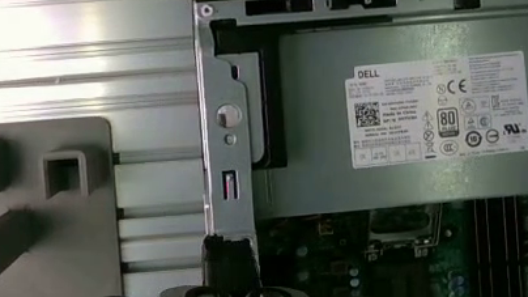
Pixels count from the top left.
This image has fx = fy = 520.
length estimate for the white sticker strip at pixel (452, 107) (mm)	77
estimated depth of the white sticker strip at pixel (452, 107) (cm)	21.7
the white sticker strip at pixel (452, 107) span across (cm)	4.1
